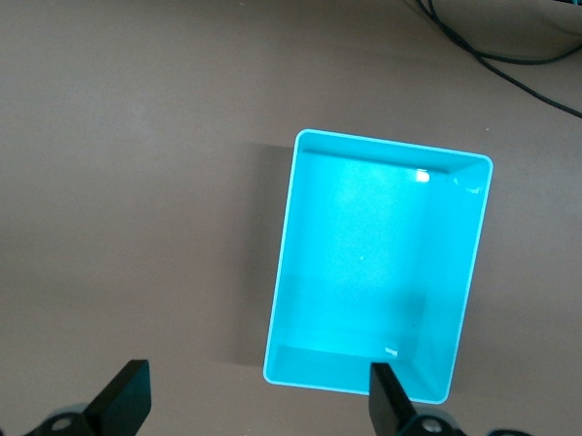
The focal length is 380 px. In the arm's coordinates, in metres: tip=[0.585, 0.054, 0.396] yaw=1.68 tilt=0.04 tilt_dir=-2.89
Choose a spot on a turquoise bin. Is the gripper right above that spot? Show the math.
Turquoise bin: pixel (386, 214)
Going straight down, the gripper lands at: (278, 267)
Gap right in the image ≈ 0.158 m
Gap up in the image ≈ 0.058 m
Image right, in the arm's axes = (cos(yaw), sin(yaw)) = (cos(1.68), sin(1.68)) = (-0.109, 0.994)
Image up, in the arm's axes = (-sin(yaw), cos(yaw)) = (-0.994, -0.109)
Move = gap right × image right + gap up × image up = 0.158 × (-0.109, 0.994) + 0.058 × (-0.994, -0.109) = (-0.075, 0.151) m
Target = tip + move = (0.585, 0.054) + (-0.075, 0.151) = (0.510, 0.205) m
Distance to move = √((-0.075)² + 0.151²) = 0.169 m
Lined up (within 0.02 m)? 0.169 ≥ 0.02, so no
